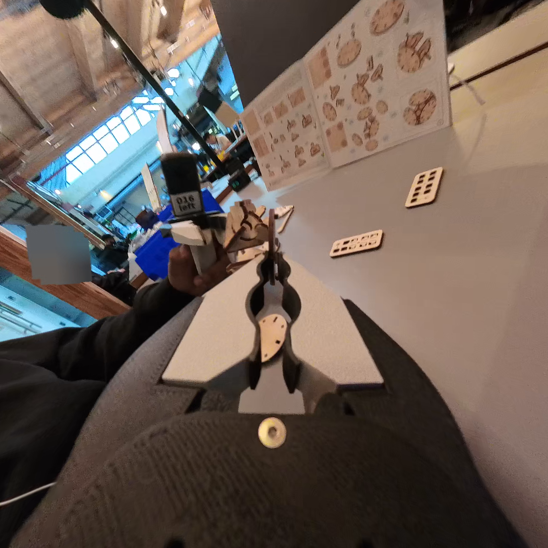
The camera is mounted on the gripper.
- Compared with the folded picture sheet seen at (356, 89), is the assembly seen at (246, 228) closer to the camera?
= Yes
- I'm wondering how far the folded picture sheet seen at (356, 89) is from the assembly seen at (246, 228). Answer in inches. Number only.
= 13.0
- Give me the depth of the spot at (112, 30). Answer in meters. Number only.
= 1.341
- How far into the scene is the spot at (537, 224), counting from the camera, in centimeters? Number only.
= 14.3
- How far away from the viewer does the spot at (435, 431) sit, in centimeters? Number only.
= 5.4
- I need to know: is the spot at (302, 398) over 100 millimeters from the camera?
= Yes
